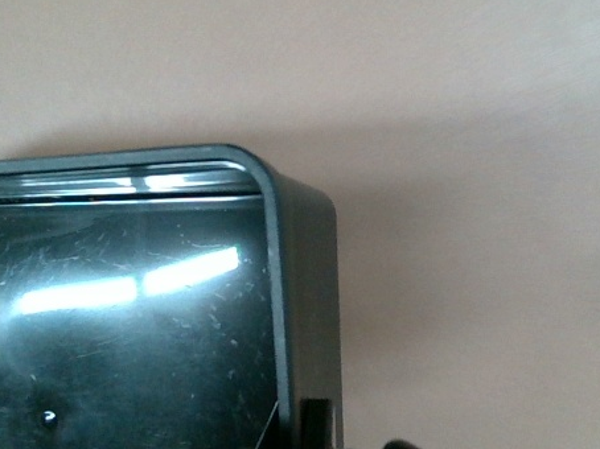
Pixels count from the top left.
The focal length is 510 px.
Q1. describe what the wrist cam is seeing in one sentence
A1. A close-up of the rounded corner of a black plastic box or tray with a scratched, glossy inside, against a plain beige-pink surface.

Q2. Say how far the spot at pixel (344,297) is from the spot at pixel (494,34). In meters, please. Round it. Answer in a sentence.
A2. Measured point to point, the spot at pixel (344,297) and the spot at pixel (494,34) are 0.15 m apart.

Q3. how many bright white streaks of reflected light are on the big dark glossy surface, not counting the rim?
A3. There are two bright streaks, end to end with a small gap between them.

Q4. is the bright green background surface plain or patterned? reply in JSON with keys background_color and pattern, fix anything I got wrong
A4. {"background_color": "beige-pink, not bright green", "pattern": "plain"}

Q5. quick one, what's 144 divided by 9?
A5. 16

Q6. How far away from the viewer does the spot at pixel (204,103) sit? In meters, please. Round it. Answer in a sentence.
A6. The spot at pixel (204,103) is at a depth of 0.28 m.

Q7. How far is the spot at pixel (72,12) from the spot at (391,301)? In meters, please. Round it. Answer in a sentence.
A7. The 3D distance between the spot at pixel (72,12) and the spot at (391,301) comes to 0.23 m.

